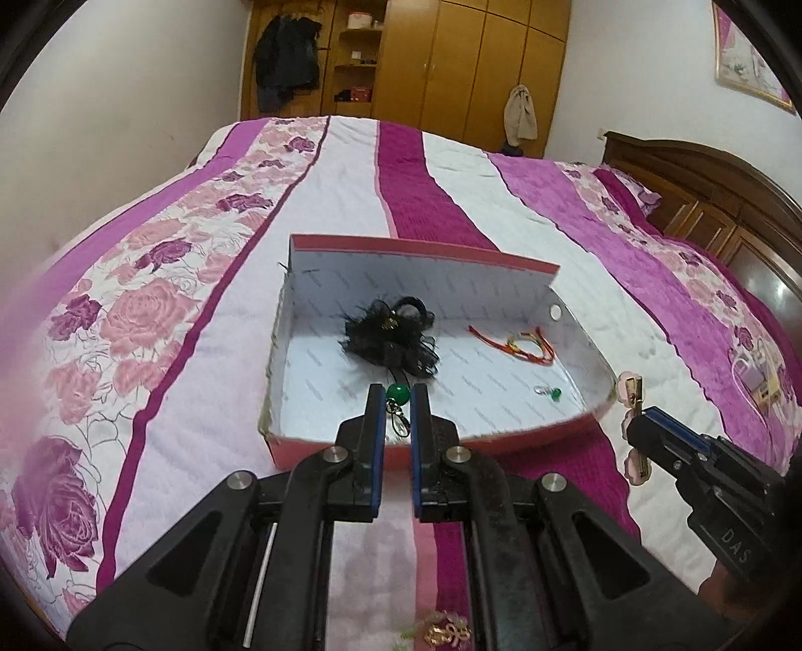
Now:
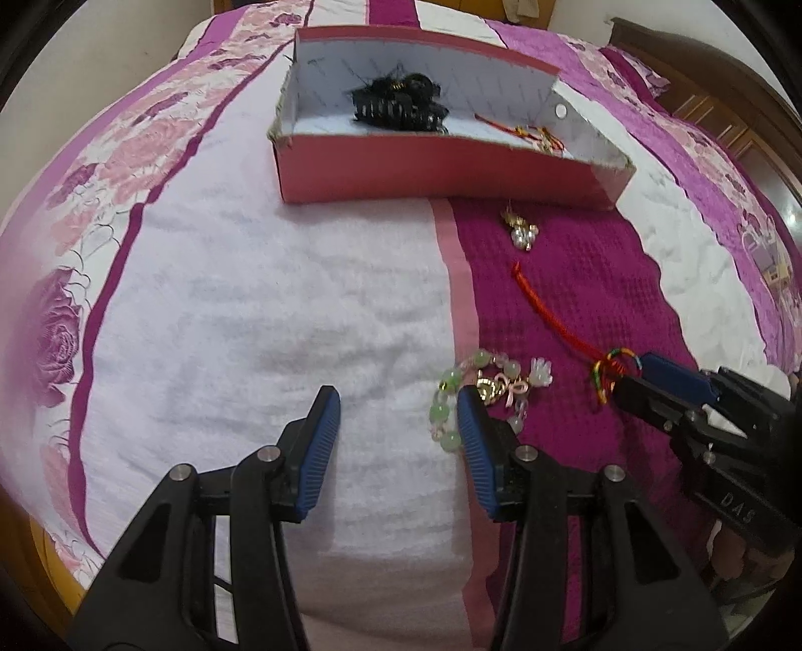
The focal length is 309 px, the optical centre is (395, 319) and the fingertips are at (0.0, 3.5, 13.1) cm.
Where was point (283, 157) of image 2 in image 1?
[273, 450]
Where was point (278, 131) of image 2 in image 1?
[268, 425]
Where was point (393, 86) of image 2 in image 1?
[385, 326]
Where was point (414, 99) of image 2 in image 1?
[405, 343]
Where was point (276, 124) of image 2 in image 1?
[266, 412]
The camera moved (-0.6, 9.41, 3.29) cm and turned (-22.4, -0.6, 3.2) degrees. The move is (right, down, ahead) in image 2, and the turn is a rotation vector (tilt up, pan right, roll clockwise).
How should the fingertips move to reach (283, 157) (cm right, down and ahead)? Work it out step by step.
Same point in image 1: (273, 450)
Lens distortion: too large to triangulate
Depth by eye ≈ 13.5 cm
Right of the camera ≈ -5.7 cm
Down from the camera ≈ -8.3 cm
Offset = (right, down, depth) − fingertips = (-5.7, -8.3, 13.5) − (0.0, 3.5, 13.1) = (-5.7, -11.8, 0.4) cm
Between the fingers? no
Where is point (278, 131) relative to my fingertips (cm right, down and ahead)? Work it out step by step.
Same point in image 1: (268, 425)
Lens distortion: too large to triangulate
Depth by eye ≈ 12.9 cm
Right of the camera ≈ -6.0 cm
Down from the camera ≈ -9.7 cm
Offset = (right, down, depth) − fingertips = (-6.0, -9.7, 12.9) − (0.0, 3.5, 13.1) = (-6.0, -13.2, -0.2) cm
Between the fingers? no
